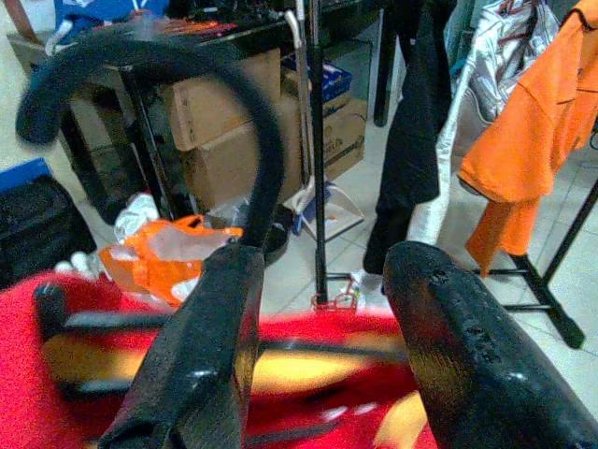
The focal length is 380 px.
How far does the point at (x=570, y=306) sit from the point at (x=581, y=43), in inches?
29.4 in
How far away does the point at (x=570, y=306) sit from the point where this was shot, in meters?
1.047 m
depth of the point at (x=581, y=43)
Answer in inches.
24.2 in
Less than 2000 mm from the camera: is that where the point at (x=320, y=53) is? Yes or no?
yes
